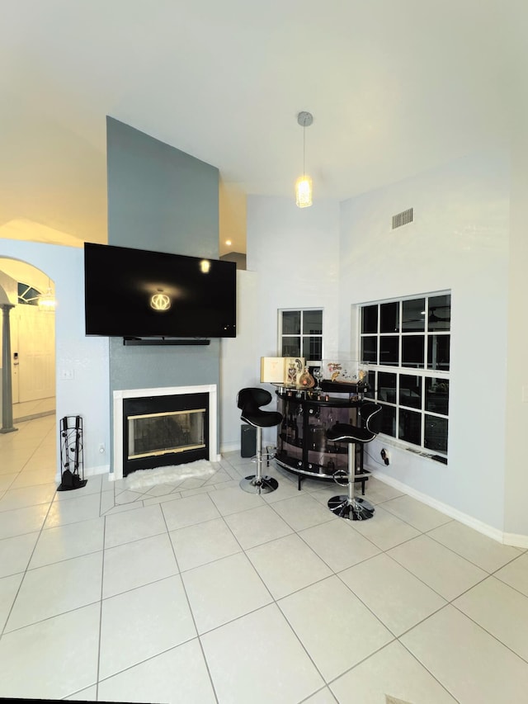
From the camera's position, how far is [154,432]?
3566 mm

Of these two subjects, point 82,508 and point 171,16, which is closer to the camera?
point 171,16

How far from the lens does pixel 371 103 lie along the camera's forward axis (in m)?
2.41

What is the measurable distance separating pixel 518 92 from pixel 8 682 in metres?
4.40

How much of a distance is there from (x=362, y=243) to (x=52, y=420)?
642cm

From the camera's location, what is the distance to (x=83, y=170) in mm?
4219

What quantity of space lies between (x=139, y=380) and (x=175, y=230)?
1801 millimetres

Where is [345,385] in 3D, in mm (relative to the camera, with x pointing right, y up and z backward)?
(889, -370, -3246)

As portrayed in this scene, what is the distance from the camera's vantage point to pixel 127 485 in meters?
3.12

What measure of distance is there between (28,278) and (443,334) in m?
7.84

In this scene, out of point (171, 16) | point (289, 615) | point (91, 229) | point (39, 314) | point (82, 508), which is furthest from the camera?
point (39, 314)

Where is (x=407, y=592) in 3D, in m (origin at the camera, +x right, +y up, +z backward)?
(0.88, -1.47, -1.81)

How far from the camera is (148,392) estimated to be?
3.41m

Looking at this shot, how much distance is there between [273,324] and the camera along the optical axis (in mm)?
4266

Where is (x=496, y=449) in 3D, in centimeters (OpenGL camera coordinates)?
(187, -78, -239)

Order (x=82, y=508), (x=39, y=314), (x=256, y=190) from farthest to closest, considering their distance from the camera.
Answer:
(x=39, y=314)
(x=256, y=190)
(x=82, y=508)

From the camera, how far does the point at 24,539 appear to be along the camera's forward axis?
2266 millimetres

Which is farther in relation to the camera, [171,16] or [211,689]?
[171,16]

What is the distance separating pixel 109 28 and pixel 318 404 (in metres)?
3.50

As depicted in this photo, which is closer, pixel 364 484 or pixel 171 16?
pixel 171 16

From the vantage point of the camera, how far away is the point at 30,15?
2.15 m

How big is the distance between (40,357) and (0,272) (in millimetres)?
2721

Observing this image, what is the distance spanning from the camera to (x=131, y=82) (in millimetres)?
2648
